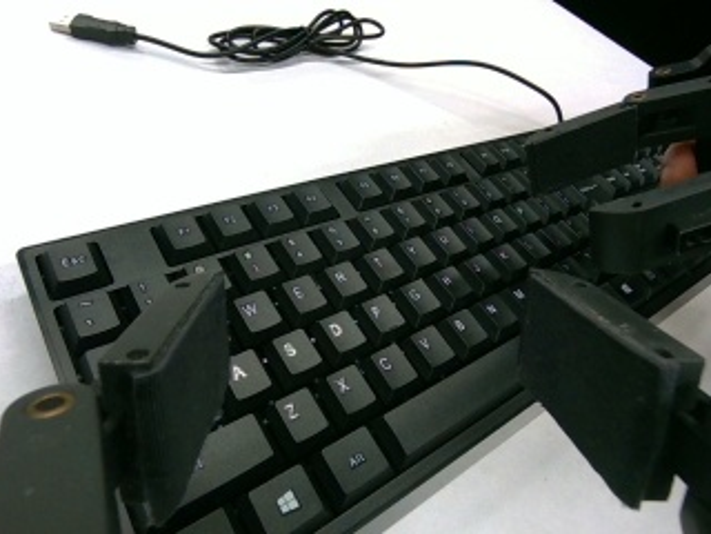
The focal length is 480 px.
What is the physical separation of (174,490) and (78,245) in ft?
0.379

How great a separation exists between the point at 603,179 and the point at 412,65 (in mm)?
153

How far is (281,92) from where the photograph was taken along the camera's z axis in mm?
295

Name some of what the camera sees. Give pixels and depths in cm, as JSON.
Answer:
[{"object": "letter keys", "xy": [343, 279], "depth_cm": 18.4}]

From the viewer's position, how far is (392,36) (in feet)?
1.290

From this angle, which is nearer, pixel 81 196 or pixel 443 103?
pixel 81 196

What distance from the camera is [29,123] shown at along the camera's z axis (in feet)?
0.715

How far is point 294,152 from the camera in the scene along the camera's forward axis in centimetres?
26.0

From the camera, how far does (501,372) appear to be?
0.182 metres

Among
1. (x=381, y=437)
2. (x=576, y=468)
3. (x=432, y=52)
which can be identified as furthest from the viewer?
(x=432, y=52)

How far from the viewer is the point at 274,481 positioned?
13.3 cm

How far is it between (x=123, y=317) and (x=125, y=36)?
200 mm

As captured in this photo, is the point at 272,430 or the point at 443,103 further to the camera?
the point at 443,103

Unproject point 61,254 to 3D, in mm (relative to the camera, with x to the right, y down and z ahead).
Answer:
(-97, -4, 155)

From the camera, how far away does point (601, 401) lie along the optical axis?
7.8cm

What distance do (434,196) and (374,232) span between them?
0.045m

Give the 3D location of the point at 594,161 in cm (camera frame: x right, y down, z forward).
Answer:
(9.3, -4.1, 19.1)

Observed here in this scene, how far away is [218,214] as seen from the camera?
185 mm
